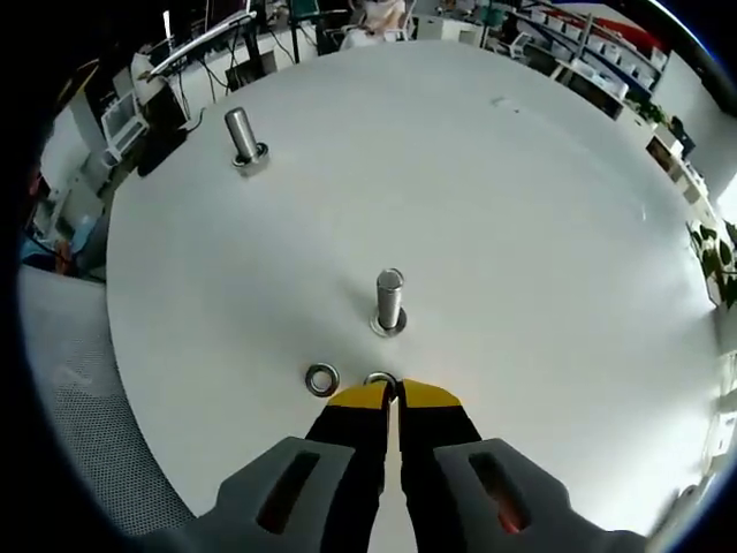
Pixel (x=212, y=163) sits 20.3 cm from the camera.
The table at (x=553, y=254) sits 16.0 cm from the camera.
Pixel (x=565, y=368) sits 12.2 cm from the camera.
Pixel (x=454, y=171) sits 19.3 cm from the camera.
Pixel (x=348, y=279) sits 14.6 cm from the camera.
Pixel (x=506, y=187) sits 18.9 cm from the camera.
